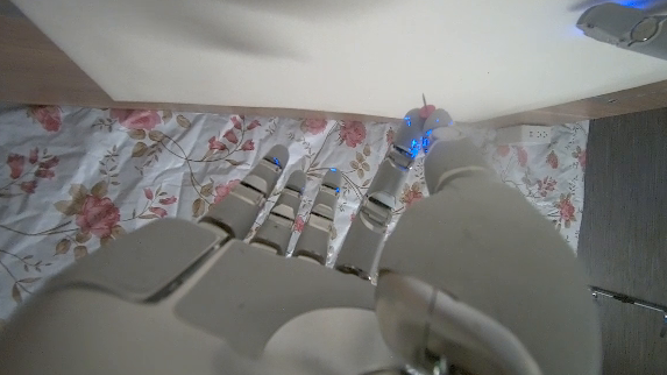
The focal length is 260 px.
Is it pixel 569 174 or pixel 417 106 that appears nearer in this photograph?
pixel 417 106

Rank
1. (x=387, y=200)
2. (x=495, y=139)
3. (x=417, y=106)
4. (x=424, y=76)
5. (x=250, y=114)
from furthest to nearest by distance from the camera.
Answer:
(x=495, y=139)
(x=250, y=114)
(x=417, y=106)
(x=424, y=76)
(x=387, y=200)

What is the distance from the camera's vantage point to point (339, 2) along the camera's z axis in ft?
0.511

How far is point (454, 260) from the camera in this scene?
0.165ft

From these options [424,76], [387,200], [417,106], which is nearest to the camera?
[387,200]

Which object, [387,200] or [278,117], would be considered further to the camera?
[278,117]

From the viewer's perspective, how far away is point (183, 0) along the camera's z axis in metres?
0.152

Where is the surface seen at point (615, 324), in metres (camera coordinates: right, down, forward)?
(1.653, 0.742, 1.426)

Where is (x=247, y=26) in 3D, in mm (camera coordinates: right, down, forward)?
(-56, -98, 178)

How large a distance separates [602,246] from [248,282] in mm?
2200

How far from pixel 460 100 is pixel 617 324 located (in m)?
1.996

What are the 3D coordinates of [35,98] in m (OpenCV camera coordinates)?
(-0.378, -0.104, 0.355)

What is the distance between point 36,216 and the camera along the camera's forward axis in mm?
391

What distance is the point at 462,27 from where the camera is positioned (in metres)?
0.185

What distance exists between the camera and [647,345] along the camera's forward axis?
1.310 metres

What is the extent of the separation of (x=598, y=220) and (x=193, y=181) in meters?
2.133

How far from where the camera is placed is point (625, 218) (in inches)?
54.93

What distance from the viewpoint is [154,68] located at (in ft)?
0.767

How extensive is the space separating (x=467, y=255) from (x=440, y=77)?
0.894 ft

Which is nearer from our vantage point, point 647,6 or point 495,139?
point 647,6

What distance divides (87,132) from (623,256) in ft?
7.560

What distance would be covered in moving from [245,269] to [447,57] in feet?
0.799

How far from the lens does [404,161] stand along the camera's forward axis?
130 millimetres
